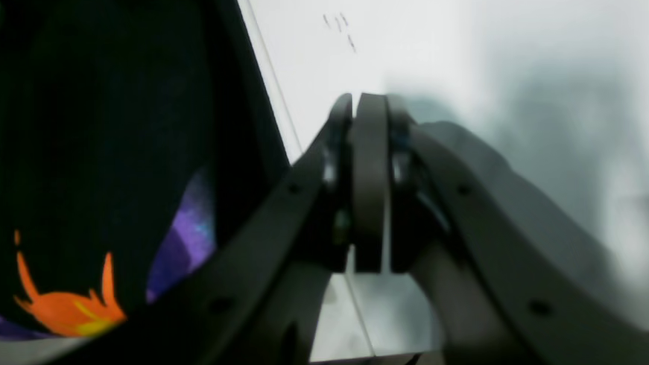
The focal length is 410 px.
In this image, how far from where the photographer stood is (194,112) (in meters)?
0.174

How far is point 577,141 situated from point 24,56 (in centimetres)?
28.7

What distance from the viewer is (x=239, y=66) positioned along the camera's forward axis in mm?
165

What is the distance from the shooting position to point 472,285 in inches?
2.56

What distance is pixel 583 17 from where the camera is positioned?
105 millimetres

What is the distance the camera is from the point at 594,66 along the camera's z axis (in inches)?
4.15

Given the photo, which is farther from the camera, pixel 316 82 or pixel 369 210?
pixel 316 82

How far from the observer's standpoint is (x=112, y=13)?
7.46 inches

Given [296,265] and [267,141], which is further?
[267,141]

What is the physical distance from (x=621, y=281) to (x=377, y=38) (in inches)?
4.32

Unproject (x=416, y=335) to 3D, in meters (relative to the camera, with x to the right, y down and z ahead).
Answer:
(0.035, 0.058, 0.155)

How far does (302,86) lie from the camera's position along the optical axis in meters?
0.161

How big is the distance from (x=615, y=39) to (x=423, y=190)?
7.4cm

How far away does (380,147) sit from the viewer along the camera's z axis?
0.090 meters

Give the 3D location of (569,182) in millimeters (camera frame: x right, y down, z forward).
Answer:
(74, 0, 115)

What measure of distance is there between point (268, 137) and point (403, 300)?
82 millimetres

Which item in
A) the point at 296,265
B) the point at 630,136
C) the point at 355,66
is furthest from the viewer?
the point at 355,66

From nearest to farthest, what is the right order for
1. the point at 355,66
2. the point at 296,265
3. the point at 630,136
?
1. the point at 296,265
2. the point at 630,136
3. the point at 355,66

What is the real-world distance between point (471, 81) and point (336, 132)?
55mm

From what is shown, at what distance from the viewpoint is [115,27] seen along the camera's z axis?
7.50 inches

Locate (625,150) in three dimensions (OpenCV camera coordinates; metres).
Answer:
(0.085, -0.009, 0.106)

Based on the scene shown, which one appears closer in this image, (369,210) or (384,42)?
(369,210)

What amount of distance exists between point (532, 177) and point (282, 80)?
0.101m
